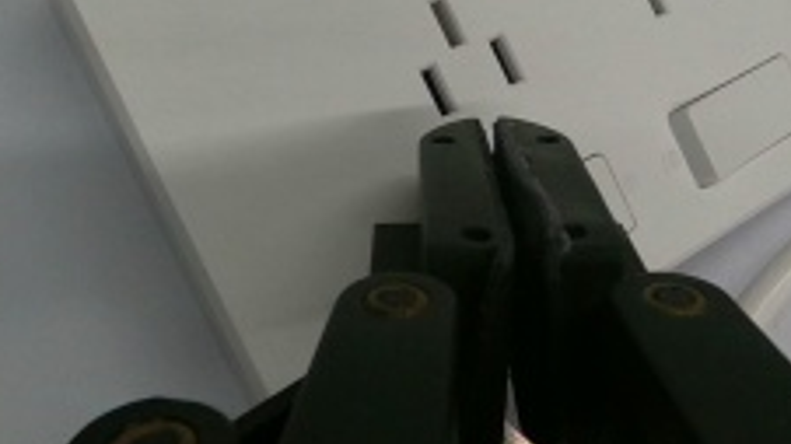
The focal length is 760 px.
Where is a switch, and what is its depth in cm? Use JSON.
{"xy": [743, 117], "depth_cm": 13.3}
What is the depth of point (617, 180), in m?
0.123
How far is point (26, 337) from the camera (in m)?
0.115
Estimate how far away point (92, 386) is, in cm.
11.7
